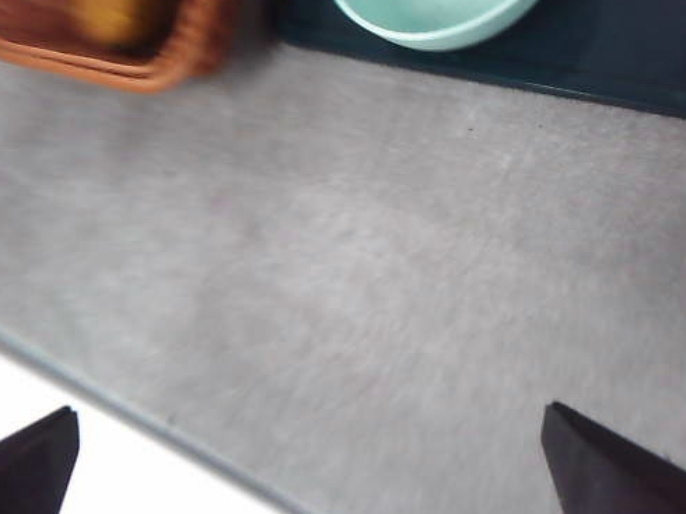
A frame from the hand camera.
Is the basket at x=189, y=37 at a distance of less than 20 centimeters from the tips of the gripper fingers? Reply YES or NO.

NO

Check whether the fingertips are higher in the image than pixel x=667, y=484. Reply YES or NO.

YES.

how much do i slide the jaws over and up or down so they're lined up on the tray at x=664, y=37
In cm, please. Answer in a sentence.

For a straight-on approach to the tray at x=664, y=37, shift the end effector 16.2 centimeters right and 6.8 centimeters up.

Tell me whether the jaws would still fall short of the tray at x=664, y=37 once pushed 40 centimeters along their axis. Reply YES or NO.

NO

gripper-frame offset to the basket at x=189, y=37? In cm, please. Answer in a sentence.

It's 6.6 centimeters left, 6.7 centimeters up and 26.5 centimeters forward in the gripper's frame.

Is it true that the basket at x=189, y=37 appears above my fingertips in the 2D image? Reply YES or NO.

YES.

